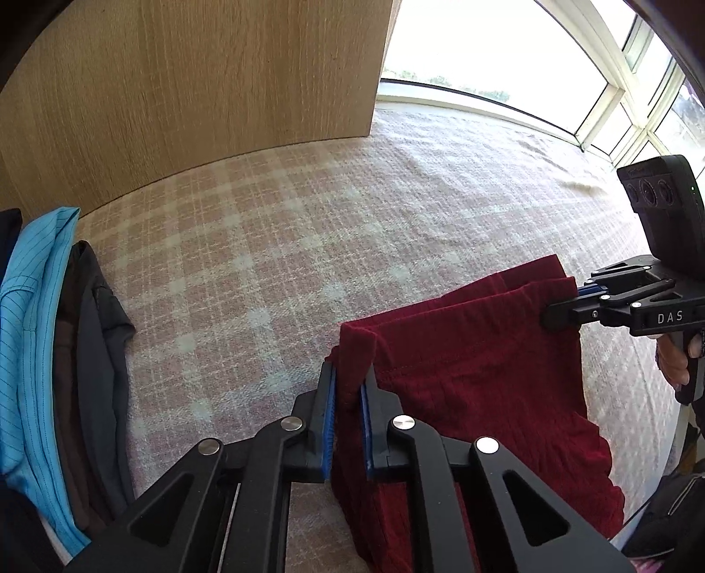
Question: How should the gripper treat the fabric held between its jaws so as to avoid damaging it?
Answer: Grip gently and avoid tugging.

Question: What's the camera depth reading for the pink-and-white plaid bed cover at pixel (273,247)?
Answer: 7.2in.

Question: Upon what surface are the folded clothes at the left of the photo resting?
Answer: On the checked fabric cover.

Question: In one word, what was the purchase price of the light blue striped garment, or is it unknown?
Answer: Unknown.

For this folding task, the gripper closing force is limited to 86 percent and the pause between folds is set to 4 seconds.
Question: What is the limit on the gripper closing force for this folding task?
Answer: The gripper closing force is limited to 86 percent.

